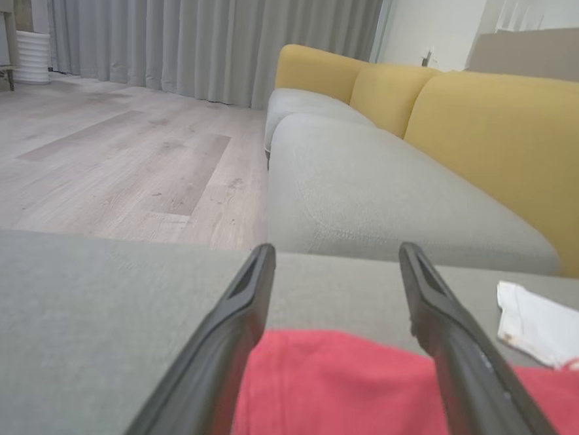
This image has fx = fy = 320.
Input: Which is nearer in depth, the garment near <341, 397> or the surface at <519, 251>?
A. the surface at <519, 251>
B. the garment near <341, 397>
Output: B
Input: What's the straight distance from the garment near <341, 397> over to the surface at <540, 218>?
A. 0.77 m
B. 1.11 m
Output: A
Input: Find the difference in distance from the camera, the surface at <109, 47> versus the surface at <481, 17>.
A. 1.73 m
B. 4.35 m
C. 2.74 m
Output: A
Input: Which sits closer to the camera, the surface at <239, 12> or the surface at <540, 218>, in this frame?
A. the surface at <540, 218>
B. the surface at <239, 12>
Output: A
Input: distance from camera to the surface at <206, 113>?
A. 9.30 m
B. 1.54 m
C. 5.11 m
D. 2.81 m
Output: D
